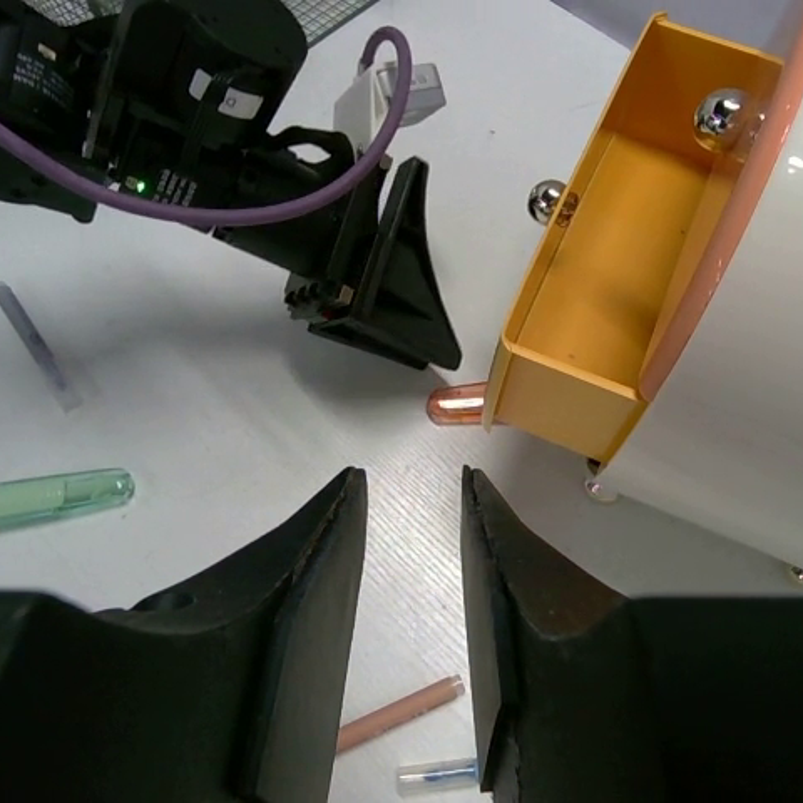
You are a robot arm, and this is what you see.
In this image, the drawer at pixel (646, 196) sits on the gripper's right.
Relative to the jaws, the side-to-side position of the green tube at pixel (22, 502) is 24.3 cm left.
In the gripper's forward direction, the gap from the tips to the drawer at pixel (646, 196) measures 24.3 cm.
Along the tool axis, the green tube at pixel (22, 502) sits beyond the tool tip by 11.8 cm.
